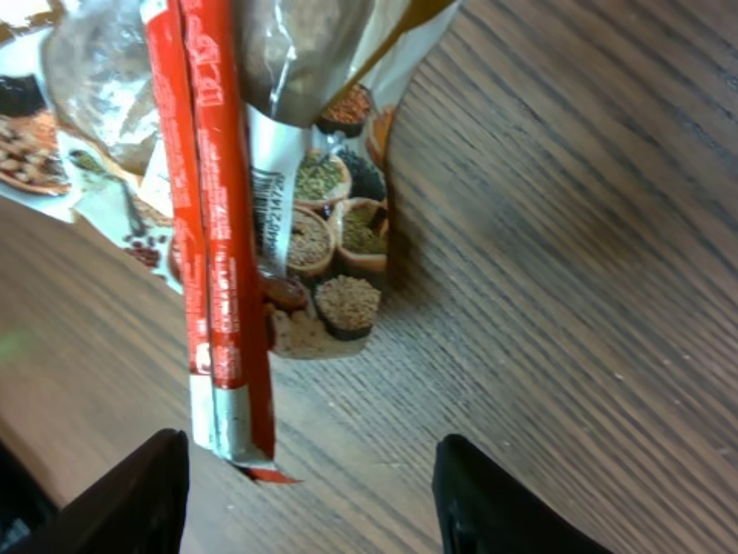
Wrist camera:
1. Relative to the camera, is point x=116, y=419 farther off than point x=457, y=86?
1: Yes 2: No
1: Yes
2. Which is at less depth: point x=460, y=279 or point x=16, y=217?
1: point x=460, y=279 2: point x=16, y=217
1: point x=460, y=279
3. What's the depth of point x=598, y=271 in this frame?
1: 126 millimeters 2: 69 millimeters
1: 126 millimeters
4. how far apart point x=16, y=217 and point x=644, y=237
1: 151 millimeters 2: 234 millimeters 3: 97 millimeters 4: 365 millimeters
2: 234 millimeters
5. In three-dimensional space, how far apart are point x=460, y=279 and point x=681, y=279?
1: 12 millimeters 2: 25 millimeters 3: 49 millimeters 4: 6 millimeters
3: 49 millimeters
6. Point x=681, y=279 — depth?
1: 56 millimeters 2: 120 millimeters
2: 120 millimeters
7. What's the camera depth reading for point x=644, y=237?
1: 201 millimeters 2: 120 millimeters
2: 120 millimeters
